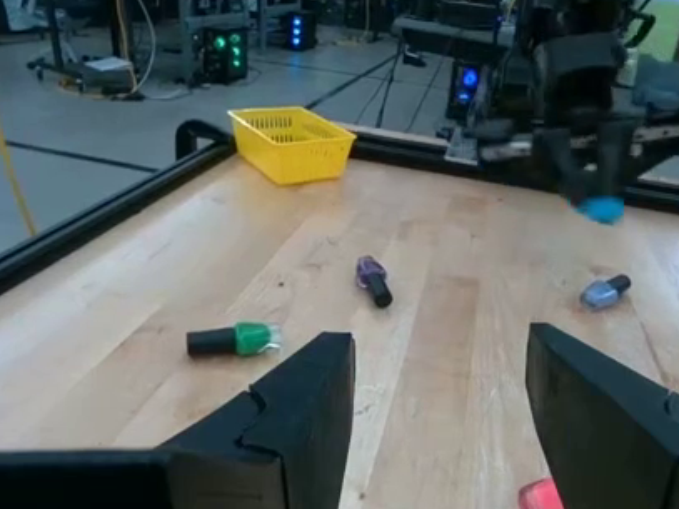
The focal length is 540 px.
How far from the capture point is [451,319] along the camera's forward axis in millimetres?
429

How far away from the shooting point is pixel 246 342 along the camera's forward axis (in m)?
0.37

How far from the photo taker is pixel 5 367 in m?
0.35

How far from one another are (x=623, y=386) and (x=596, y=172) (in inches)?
15.75

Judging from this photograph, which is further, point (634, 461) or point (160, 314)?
point (160, 314)

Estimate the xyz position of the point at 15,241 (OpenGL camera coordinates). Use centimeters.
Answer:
(-124.2, 5.3, -218.8)

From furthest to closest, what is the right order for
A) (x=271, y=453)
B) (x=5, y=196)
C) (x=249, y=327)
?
(x=5, y=196) → (x=249, y=327) → (x=271, y=453)

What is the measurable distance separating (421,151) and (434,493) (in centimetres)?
56.8

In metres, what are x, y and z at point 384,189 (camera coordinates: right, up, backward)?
(0.058, 0.081, -0.673)

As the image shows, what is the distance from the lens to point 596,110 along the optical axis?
43.7cm

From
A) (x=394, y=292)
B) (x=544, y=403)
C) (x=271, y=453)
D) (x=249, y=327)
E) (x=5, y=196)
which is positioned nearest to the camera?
(x=271, y=453)

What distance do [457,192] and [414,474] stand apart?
447mm

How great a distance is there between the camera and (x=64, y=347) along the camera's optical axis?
374 mm

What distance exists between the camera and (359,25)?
4987 millimetres

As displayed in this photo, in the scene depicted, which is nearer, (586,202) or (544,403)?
(544,403)

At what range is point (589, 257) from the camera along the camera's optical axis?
1.784 feet

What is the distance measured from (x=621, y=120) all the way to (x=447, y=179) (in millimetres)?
308

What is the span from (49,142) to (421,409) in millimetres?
3332

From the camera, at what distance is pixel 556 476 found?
0.09m

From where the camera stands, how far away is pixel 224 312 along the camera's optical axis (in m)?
0.42

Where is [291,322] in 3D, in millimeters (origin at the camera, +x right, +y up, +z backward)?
(-35, -51, -413)

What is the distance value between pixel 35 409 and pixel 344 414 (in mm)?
298

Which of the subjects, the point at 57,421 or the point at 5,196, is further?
the point at 5,196
